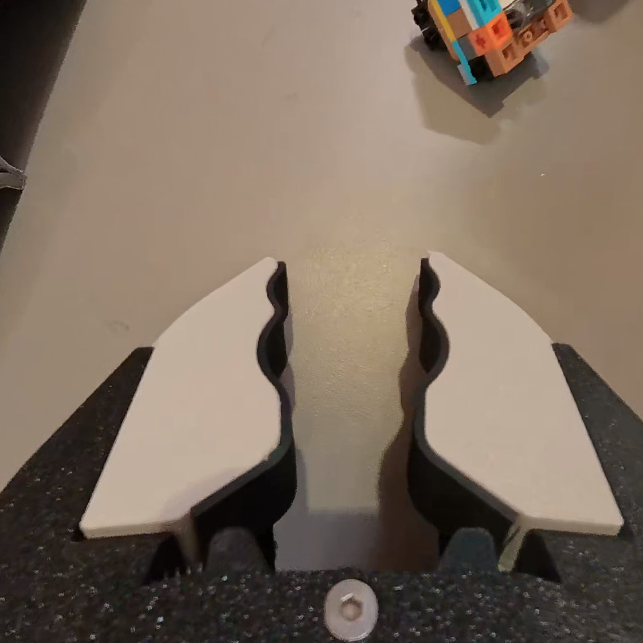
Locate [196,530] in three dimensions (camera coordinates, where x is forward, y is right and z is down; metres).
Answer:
(0.067, -0.017, 0.028)

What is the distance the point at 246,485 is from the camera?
0.230 ft

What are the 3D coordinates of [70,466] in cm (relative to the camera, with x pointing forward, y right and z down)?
(7.4, -3.7, 2.1)

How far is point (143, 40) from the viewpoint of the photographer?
17.4 centimetres

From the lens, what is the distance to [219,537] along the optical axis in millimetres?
63

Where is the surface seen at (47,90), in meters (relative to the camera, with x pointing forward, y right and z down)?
(0.172, -0.099, -0.085)

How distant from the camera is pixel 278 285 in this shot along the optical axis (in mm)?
121

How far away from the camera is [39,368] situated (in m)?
0.154

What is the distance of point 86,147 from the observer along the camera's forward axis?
6.57 inches

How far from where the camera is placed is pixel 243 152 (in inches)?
6.41

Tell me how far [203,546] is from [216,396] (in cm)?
2.4

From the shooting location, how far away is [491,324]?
0.096 m

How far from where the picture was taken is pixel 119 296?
156mm
